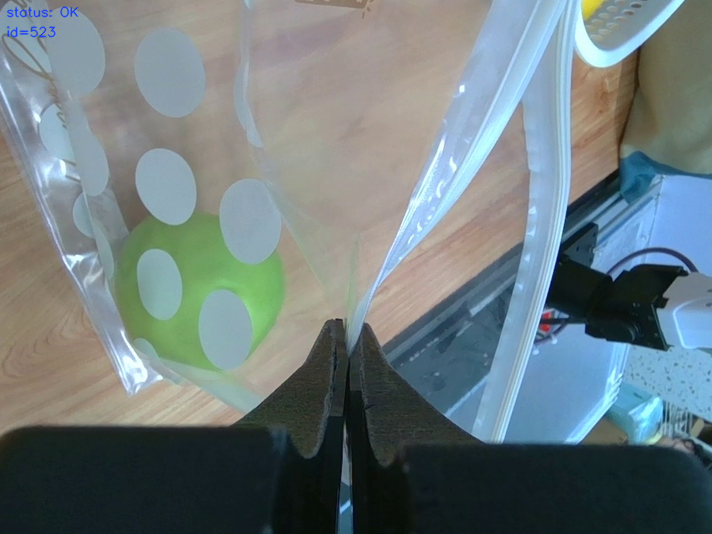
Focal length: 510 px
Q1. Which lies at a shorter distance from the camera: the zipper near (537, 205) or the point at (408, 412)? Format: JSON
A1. {"result": "point at (408, 412)"}

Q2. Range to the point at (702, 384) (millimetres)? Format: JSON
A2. {"result_mm": 2397}

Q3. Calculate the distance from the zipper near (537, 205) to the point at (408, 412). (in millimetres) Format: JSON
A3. {"result_mm": 506}

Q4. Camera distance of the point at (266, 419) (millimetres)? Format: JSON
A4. {"result_mm": 79}

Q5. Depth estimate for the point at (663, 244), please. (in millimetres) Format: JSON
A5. {"result_mm": 814}

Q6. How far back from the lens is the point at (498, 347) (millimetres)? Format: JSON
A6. {"result_mm": 609}

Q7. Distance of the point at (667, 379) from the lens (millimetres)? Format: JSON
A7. {"result_mm": 2537}

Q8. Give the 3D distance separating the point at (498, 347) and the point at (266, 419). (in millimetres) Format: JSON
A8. {"result_mm": 566}

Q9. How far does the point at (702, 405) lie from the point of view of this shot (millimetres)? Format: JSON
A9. {"result_mm": 2474}

